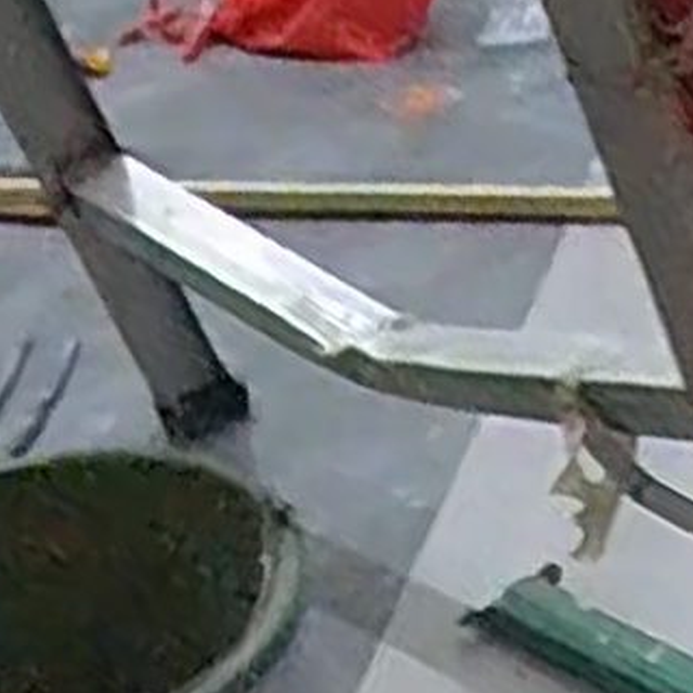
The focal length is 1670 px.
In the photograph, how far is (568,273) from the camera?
1.33m

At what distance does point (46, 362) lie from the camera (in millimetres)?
1294

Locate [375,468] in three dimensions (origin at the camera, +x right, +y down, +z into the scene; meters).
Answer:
(0.020, 0.084, 1.151)

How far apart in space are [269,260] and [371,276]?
0.31 meters

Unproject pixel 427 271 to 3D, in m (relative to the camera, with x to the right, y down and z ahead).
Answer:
(0.064, -0.058, 1.311)

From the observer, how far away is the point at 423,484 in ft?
3.75

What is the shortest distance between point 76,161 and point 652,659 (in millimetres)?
475

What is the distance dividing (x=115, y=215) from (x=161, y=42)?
1.02 metres

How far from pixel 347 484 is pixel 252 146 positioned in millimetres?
684

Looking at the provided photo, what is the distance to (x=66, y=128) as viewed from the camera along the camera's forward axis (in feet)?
3.47

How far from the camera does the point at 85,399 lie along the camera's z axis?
4.074 ft

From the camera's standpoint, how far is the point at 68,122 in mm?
1059

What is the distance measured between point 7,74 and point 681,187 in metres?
0.53

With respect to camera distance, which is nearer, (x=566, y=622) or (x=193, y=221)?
(x=566, y=622)

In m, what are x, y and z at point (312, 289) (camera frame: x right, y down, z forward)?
(-0.019, -0.032, 0.974)

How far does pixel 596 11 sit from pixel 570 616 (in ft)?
1.35

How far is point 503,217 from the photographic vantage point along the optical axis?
4.350 feet

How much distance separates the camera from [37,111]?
3.439 feet

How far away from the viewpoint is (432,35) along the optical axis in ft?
6.33
